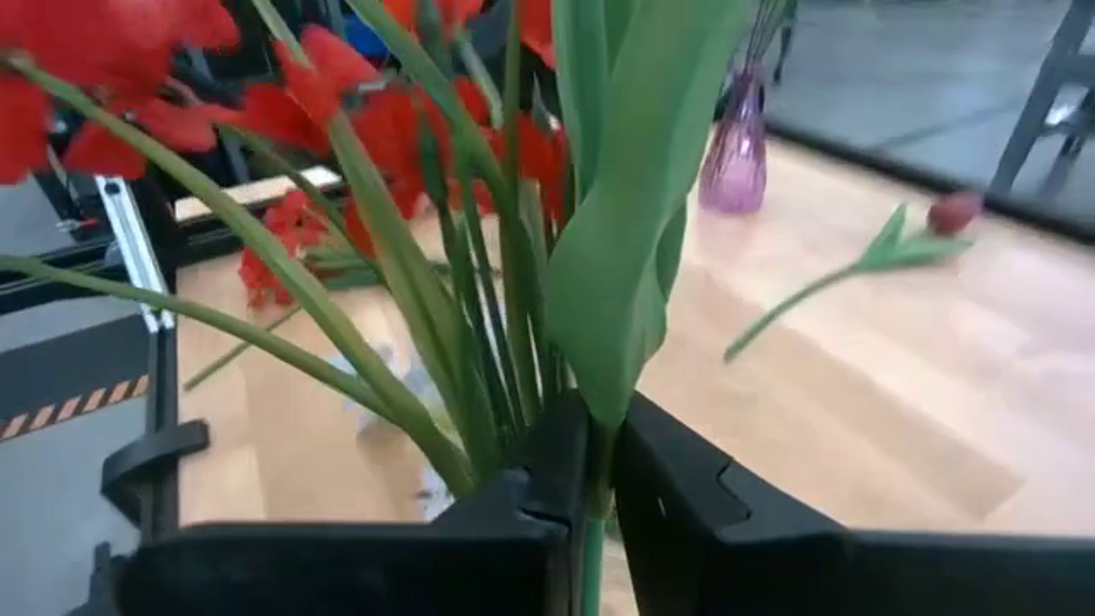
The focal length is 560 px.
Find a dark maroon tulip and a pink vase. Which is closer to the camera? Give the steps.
Dark maroon tulip: at (960, 206), depth ≈ 51.2 cm
Pink vase: at (736, 163), depth ≈ 56.9 cm
Comparison: 51.2 < 56.9
Closer: dark maroon tulip
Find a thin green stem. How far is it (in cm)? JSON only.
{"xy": [849, 271], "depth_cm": 48.4}
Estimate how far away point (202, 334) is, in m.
0.47
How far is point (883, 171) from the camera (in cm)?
62.9
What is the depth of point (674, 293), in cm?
47.6
